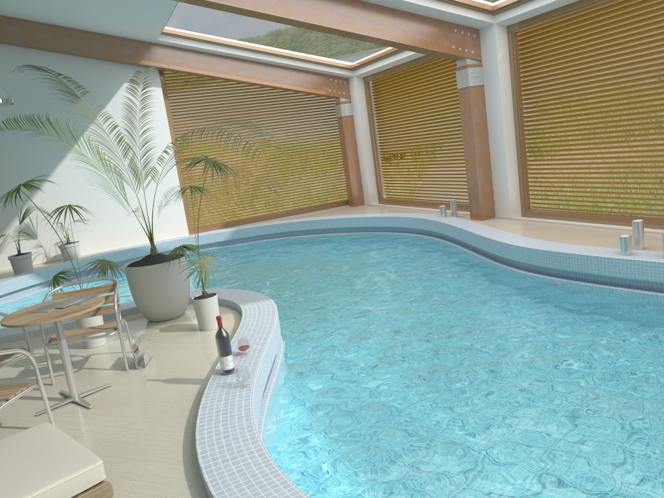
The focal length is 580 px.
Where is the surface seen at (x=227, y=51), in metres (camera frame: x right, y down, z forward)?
(-2.21, -4.20, 12.24)

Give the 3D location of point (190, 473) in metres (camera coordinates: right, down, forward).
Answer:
(-0.76, 1.20, 3.09)

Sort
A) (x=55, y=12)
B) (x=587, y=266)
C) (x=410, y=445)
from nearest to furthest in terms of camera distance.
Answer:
1. (x=410, y=445)
2. (x=587, y=266)
3. (x=55, y=12)

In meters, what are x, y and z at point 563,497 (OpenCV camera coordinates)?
(1.16, 1.24, 2.87)

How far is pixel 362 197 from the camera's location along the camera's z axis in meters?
14.2

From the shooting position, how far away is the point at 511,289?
21.1 ft

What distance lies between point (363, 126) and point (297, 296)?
284 inches

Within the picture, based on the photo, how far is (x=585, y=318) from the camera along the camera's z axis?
17.2 ft

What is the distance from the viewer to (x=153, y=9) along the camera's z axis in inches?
380

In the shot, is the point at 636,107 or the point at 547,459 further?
the point at 636,107

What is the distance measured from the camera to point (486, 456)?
3309 mm

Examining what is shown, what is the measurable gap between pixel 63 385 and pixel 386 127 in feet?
33.7

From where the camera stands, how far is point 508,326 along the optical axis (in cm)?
532

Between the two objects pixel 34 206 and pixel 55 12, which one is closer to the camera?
pixel 55 12

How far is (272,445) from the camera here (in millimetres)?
3779

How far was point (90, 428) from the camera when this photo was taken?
150 inches

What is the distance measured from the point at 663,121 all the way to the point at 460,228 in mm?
2996

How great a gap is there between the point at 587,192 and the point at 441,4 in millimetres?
3486

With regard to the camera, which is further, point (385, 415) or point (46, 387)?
point (46, 387)

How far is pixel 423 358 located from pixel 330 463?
5.40 feet

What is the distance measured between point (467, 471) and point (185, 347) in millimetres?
2904

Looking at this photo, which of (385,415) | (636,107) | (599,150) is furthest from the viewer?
(599,150)

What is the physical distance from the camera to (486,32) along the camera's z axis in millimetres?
9048
